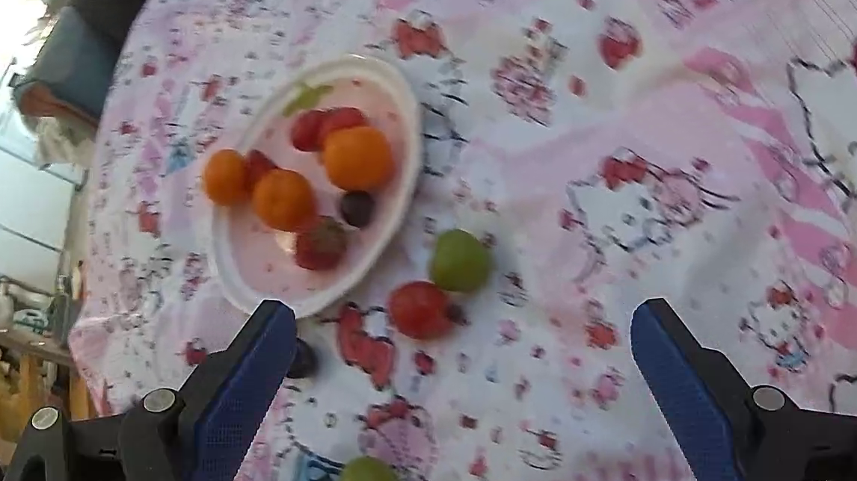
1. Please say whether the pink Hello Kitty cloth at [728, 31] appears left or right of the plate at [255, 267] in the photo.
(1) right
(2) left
1
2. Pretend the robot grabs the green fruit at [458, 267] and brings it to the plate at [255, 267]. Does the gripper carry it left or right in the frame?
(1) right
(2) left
2
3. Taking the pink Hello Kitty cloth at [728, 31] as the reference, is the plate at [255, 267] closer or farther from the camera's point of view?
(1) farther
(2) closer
1
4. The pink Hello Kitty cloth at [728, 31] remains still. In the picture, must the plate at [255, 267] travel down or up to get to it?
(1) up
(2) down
1
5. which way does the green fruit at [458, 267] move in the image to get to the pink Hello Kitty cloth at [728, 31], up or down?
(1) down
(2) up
2
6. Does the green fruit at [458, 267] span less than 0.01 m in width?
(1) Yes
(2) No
2
